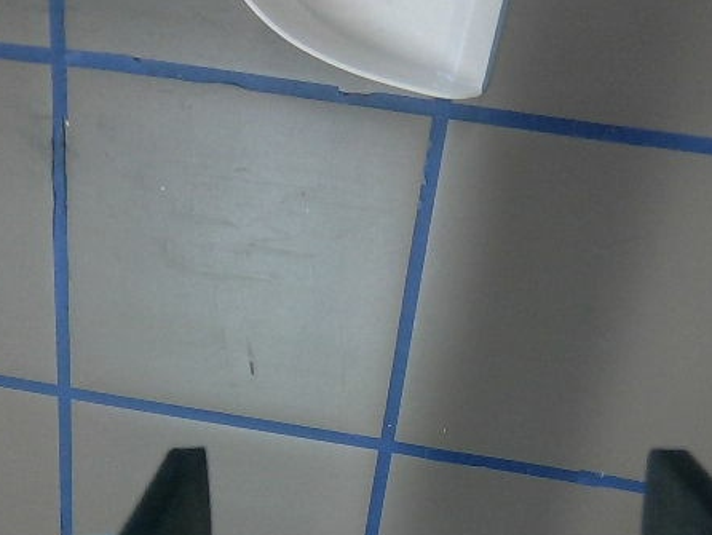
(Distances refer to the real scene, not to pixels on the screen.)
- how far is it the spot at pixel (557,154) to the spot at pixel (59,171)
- about 31.1 cm
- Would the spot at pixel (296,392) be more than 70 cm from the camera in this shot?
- no
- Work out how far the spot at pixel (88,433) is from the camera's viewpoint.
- about 51.7 cm
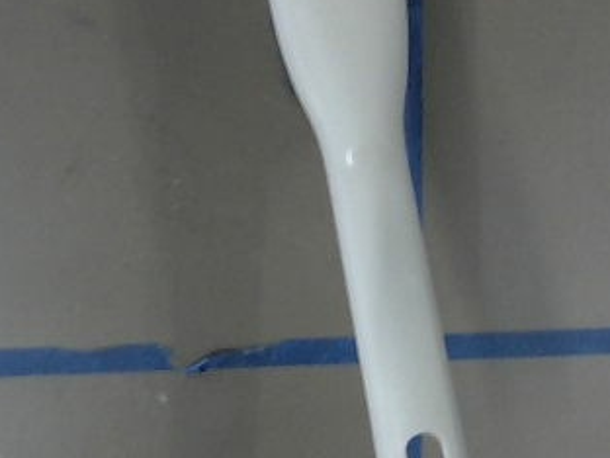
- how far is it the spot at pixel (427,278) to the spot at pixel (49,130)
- about 13.6 cm
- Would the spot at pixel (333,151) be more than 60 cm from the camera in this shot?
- no
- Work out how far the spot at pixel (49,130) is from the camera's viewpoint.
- about 29.9 cm
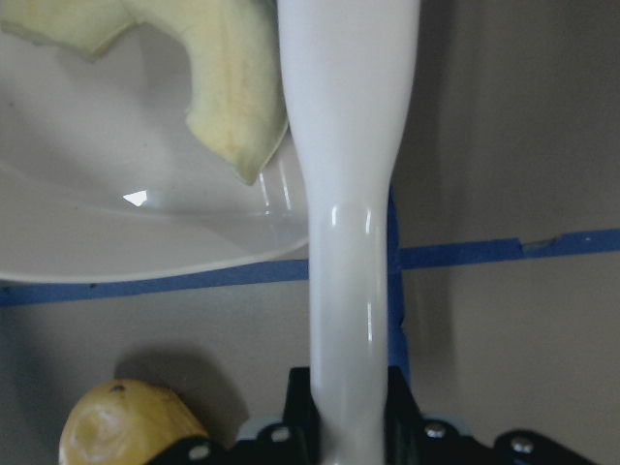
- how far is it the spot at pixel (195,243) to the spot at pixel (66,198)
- about 6.1 cm
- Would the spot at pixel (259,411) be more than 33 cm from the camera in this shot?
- no
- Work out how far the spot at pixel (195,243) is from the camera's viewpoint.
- about 19.0 cm
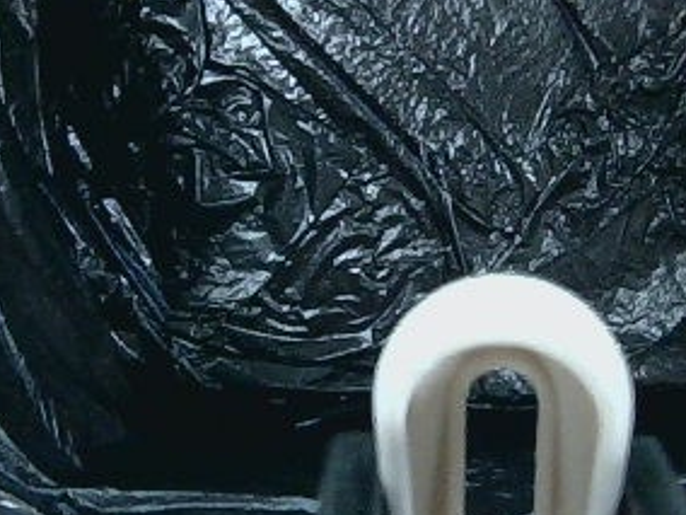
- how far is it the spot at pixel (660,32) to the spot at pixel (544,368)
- about 23.7 cm
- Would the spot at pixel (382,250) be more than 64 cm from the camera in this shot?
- no
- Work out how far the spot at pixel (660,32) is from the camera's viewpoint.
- about 34.4 cm
